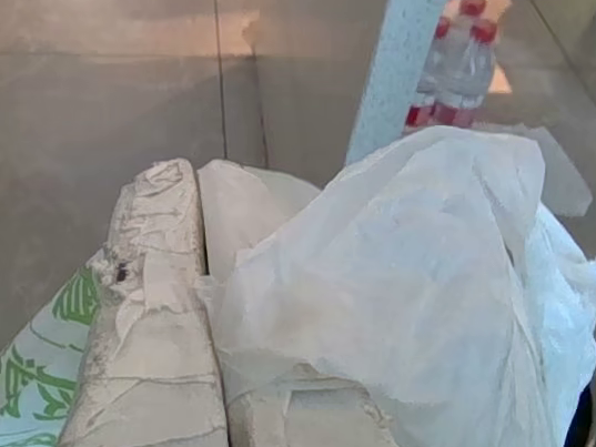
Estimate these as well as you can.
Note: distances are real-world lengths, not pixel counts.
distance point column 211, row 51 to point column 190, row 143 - 24 cm
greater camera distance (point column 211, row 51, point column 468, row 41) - Point column 211, row 51
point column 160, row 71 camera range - 119 cm
